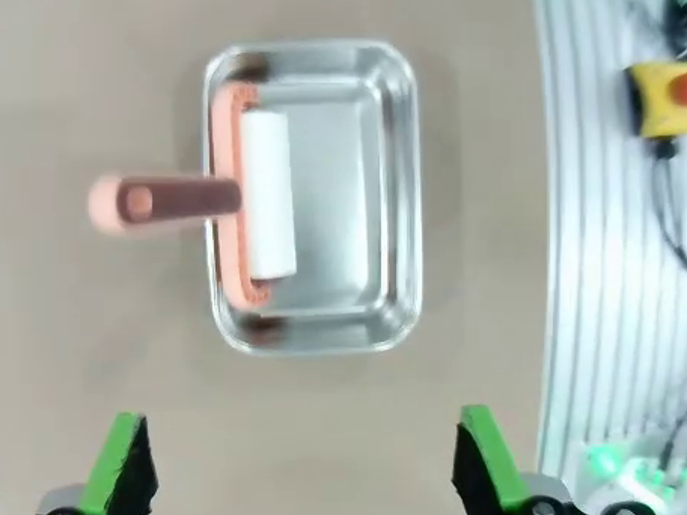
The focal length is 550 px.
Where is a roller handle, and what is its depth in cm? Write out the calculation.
Pixel: (160, 199)
Edge pixels: (164, 176), (164, 223)
Size in the image = 223 - 176 = 47 px
True size ≈ 2.1 cm
Distance = focal length × true size / size in the image = 550 × 2.1 / 47 = 24.6 cm
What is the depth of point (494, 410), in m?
0.399
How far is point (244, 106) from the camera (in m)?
0.321
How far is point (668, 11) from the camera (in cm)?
49.4
